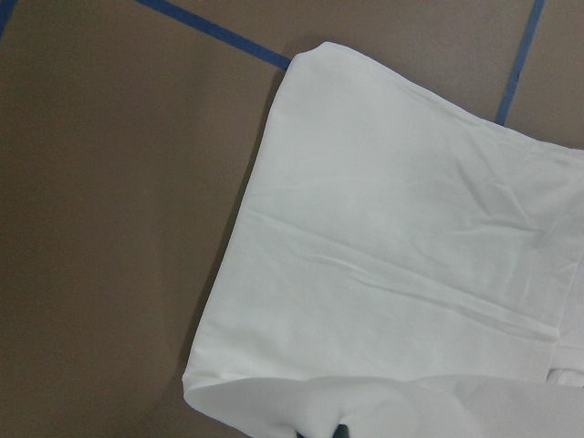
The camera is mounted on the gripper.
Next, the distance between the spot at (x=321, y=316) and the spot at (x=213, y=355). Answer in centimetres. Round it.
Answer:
Close to 9 centimetres.
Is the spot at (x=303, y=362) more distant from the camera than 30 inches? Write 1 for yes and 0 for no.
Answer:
0
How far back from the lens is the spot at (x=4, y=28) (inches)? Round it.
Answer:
About 12 inches.
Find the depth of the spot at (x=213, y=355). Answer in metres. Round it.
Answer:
About 0.33 metres from the camera.
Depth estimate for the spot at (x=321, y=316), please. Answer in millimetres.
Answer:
I'd say 351 millimetres.
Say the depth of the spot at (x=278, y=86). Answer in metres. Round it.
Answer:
About 0.34 metres from the camera.
